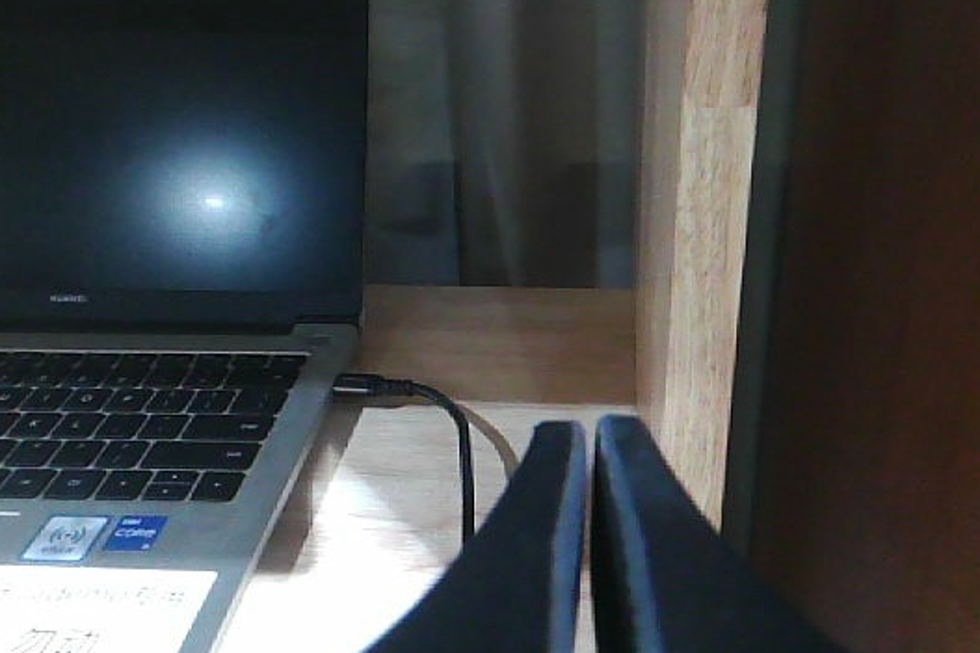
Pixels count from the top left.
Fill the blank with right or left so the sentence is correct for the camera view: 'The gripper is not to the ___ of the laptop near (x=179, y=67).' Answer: left
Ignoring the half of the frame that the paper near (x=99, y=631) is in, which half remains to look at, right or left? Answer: right
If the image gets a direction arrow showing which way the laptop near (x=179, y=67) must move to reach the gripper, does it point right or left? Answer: right
